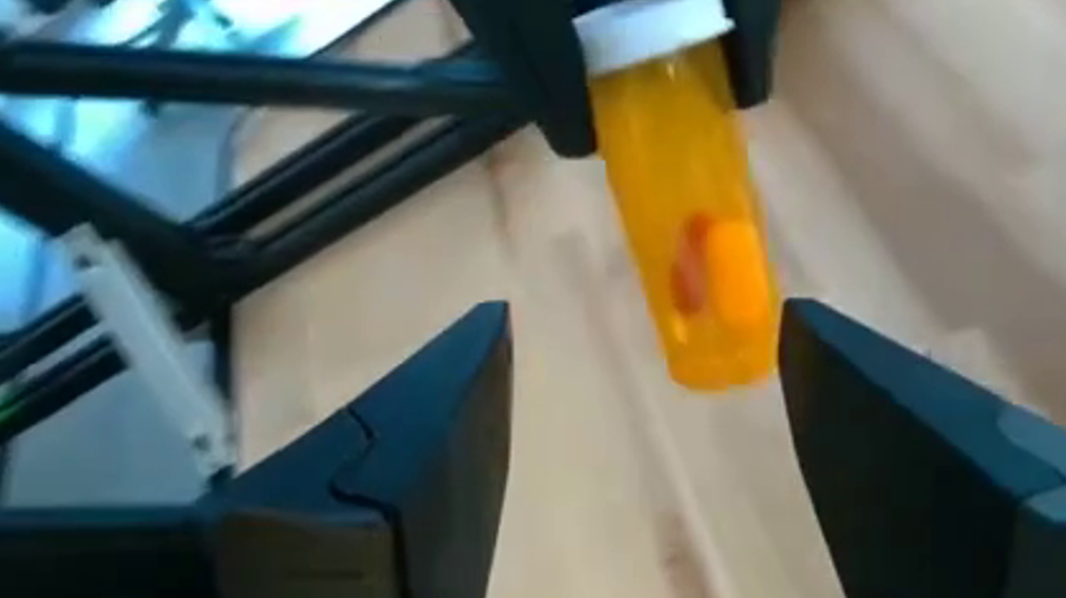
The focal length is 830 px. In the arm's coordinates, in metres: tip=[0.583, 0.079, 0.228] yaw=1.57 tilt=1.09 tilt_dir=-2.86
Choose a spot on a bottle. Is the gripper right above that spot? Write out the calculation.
Bottle: at (680, 217)
Going straight down, the gripper lands at: (722, 394)
Offset right in the picture ≈ 0.003 m
Offset up in the picture ≈ 0.021 m
Picture right, in the arm's axes = (cos(yaw), sin(yaw)) = (cos(1.57), sin(1.57)) = (0.001, 1.000)
Picture up, in the arm's axes = (-sin(yaw), cos(yaw)) = (-1.000, 0.001)
Move = offset right × picture right + offset up × picture up = 0.003 × (0.001, 1.000) + 0.021 × (-1.000, 0.001) = (-0.021, 0.003) m
New position = tip + move = (0.583, 0.079) + (-0.021, 0.003) = (0.562, 0.082) m
Length of the move = √((-0.021)² + 0.003²) = 0.021 m
Lined up (within 0.02 m)? 0.021 ≥ 0.02, so no
